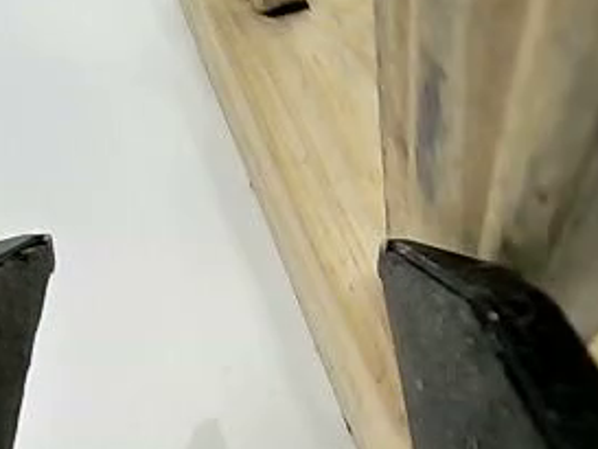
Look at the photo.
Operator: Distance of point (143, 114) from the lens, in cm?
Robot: 21.7
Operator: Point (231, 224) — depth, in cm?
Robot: 18.8
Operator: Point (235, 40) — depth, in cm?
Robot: 21.4
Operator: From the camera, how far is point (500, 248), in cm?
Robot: 9.1
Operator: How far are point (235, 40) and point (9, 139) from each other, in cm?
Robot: 7.8
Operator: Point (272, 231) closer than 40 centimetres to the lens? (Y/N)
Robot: Y
